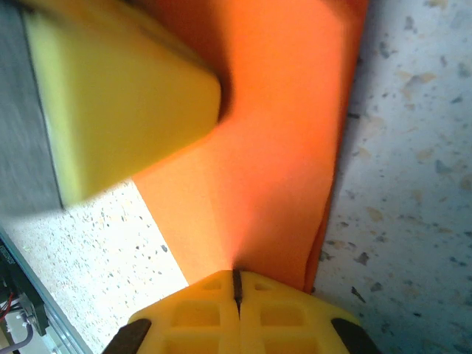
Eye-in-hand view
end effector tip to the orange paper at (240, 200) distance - 3.1 cm
